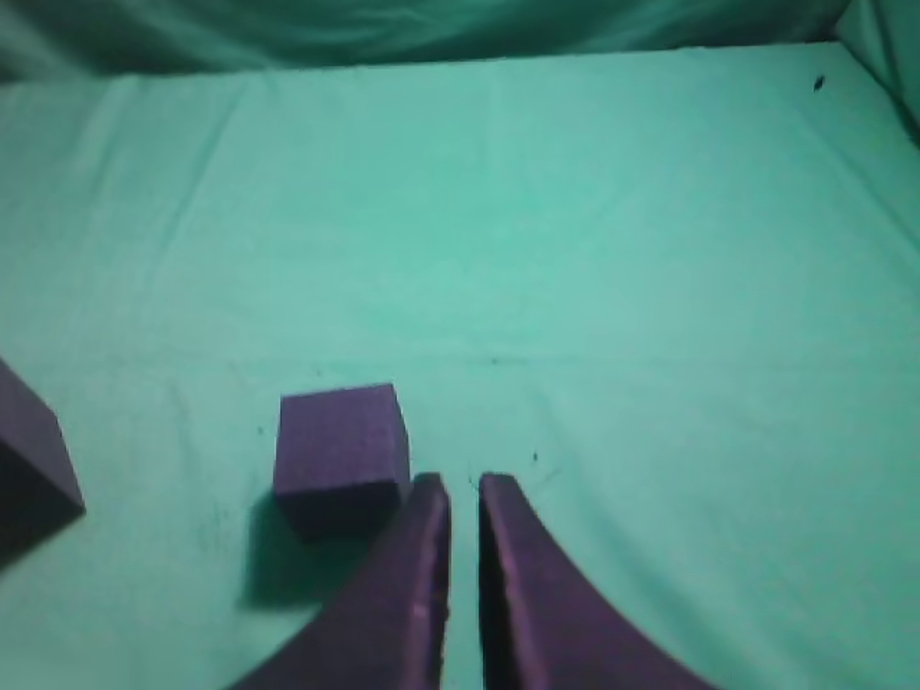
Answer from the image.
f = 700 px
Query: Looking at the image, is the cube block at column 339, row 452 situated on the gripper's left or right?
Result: Left.
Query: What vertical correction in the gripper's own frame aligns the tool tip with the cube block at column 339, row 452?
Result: 11.5 centimeters down.
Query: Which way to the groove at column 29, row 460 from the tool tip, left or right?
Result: Left.
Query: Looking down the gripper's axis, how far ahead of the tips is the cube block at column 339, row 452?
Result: 17.0 centimeters.
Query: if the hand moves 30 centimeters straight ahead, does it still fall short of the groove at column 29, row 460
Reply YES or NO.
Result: NO.
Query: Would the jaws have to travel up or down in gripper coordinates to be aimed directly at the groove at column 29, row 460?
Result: Down.
